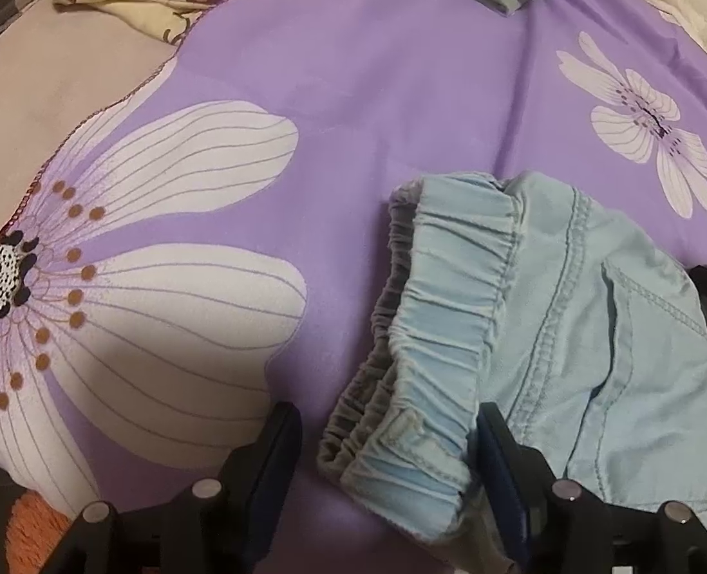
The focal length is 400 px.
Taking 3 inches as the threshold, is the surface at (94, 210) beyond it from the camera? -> Yes
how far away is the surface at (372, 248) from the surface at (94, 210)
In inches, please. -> 4.2 inches
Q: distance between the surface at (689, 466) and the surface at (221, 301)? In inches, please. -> 7.9 inches
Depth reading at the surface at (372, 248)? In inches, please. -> 5.5 inches
